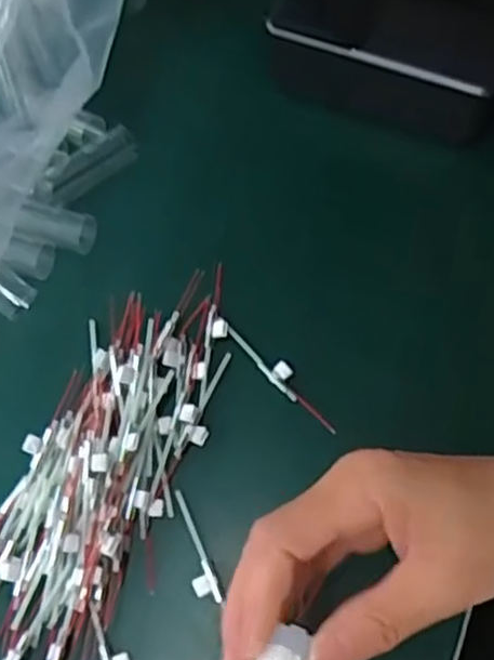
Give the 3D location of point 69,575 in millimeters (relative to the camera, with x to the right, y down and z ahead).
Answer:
(-80, 112, 344)

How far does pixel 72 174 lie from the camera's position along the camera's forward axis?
0.44m

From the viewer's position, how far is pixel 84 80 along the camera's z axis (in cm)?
39.7

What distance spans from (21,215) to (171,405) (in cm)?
13.5

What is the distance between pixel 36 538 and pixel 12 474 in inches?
2.02

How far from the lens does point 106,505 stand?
13.83 inches

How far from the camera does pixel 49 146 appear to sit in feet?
1.40

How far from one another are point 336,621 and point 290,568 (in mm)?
27

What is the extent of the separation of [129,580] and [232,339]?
0.422 feet

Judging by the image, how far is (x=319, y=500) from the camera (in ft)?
0.87

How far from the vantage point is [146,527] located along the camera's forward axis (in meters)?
0.36

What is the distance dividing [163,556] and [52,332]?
0.458 ft

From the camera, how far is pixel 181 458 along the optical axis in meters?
0.37

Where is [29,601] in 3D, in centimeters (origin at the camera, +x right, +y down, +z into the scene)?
(-9.8, 12.3, 34.2)

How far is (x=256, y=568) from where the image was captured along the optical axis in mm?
263

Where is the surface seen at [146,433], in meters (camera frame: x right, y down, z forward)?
(-0.049, 0.052, 0.373)

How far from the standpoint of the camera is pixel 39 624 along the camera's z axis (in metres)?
0.34
